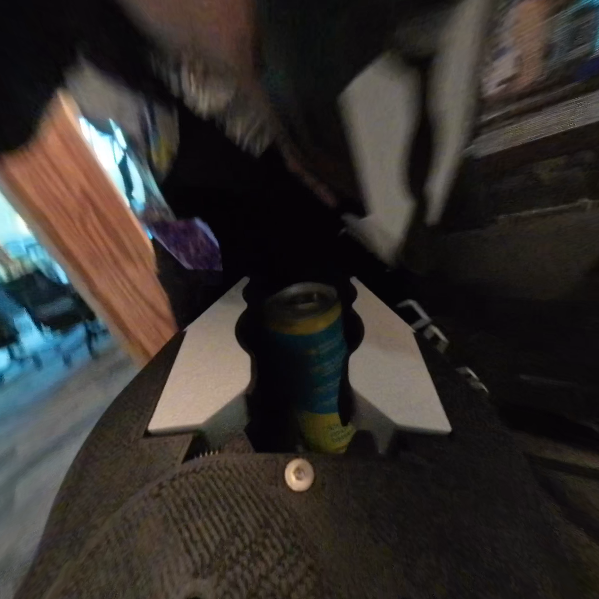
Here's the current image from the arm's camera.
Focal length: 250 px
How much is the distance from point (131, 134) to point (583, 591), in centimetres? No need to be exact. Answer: About 66 cm
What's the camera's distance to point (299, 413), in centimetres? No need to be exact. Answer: About 14 cm
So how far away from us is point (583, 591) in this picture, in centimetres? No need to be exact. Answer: About 32 cm
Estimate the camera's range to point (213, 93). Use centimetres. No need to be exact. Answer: About 7 cm
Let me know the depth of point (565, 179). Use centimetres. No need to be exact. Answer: About 41 cm
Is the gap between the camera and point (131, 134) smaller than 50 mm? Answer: No
